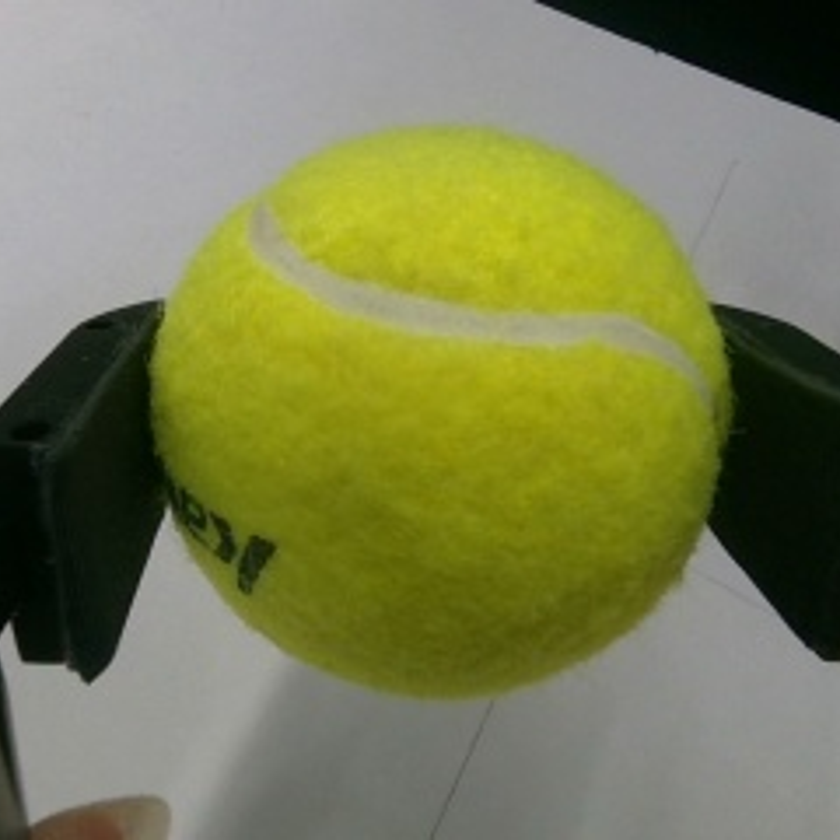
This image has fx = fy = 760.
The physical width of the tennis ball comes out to 6.5cm.
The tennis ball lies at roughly 7.2cm from the camera.
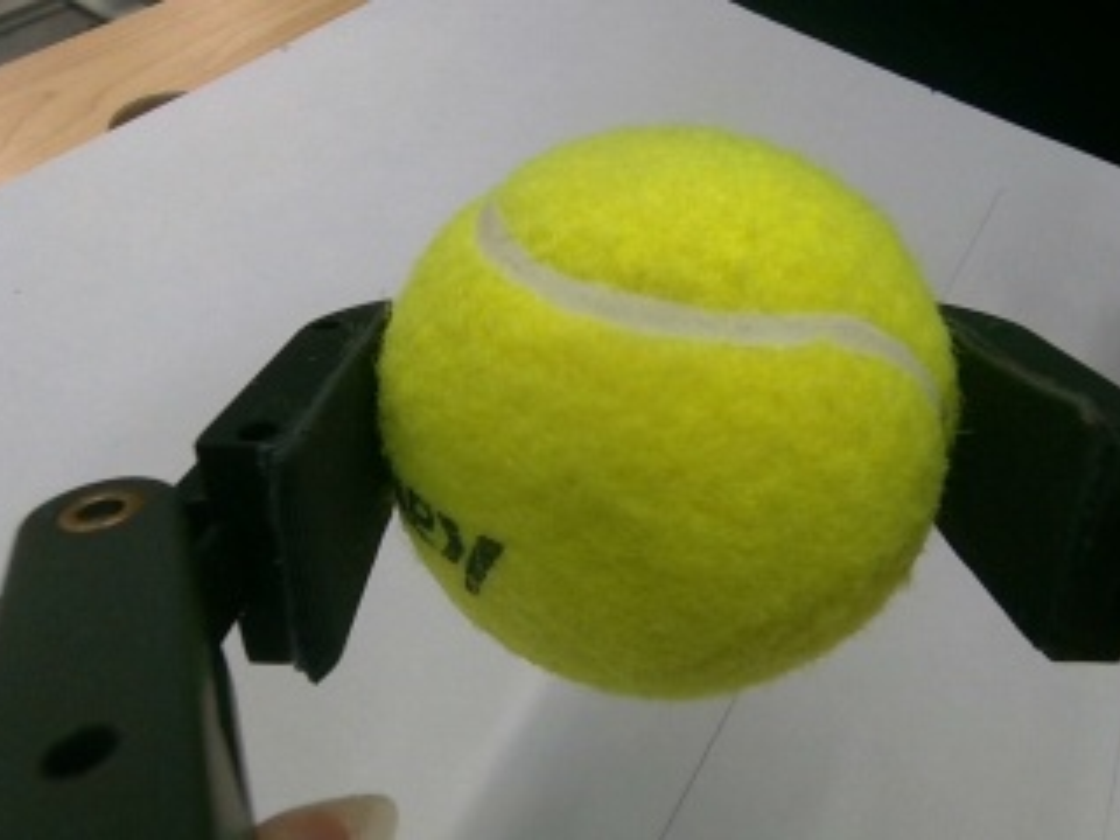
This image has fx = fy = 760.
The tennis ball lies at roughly 7.3cm from the camera.
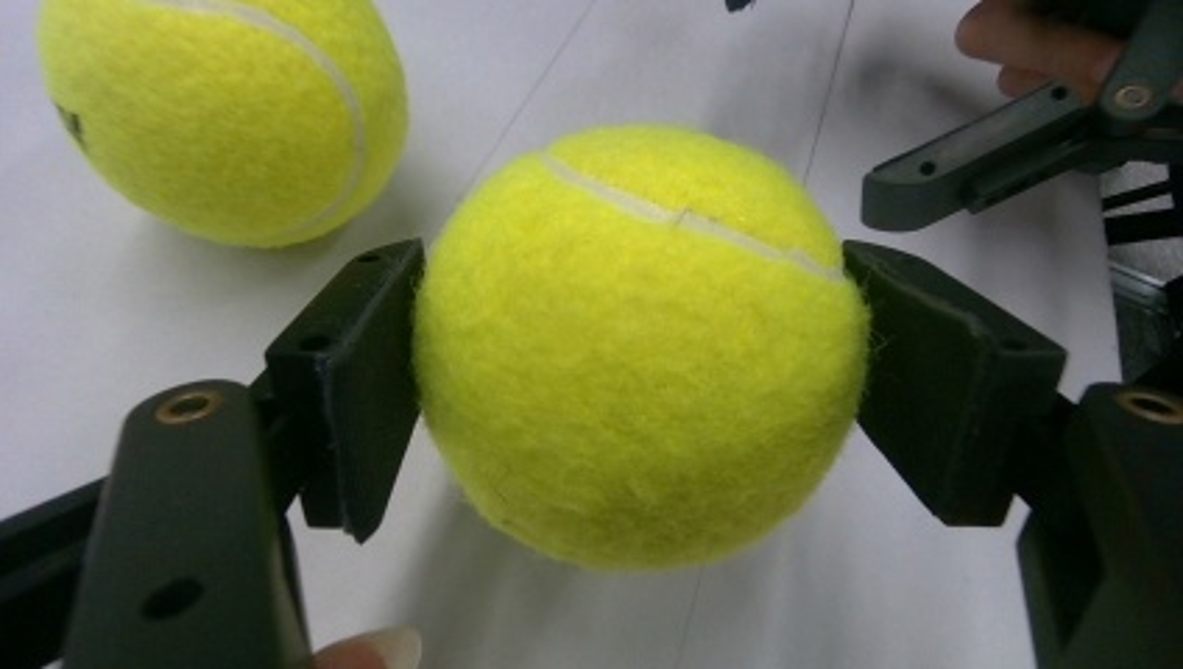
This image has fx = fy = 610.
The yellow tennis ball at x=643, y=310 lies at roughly 7.4cm from the camera.
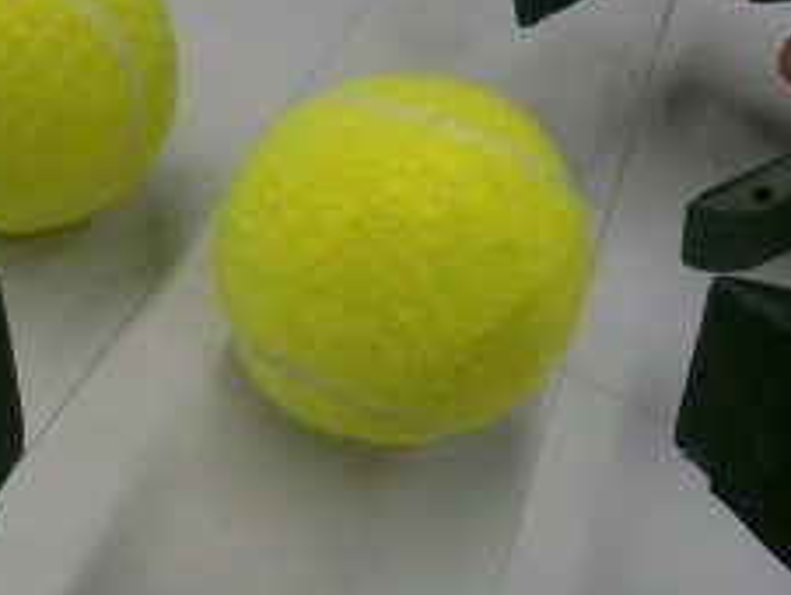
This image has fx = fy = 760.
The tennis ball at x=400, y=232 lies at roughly 11.0cm from the camera.
